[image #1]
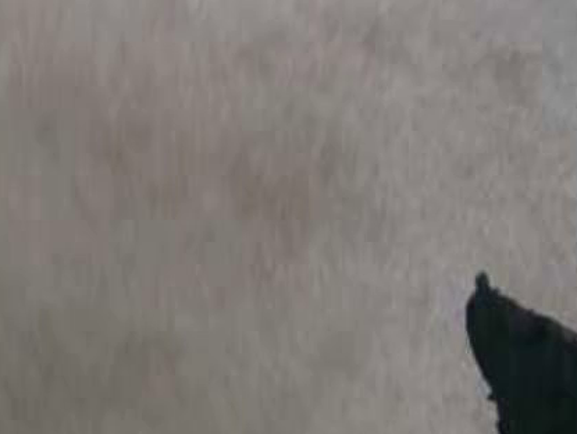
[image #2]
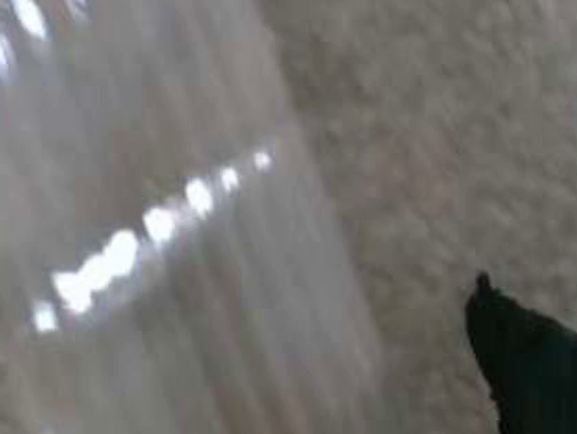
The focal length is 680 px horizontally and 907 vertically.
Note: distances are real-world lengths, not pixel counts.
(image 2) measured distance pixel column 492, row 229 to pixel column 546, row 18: 2.7 centimeters.
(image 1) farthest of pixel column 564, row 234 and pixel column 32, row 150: Pixel column 564, row 234.
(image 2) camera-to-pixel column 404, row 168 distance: 12.9 centimeters.
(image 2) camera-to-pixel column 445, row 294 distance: 13.1 centimeters.
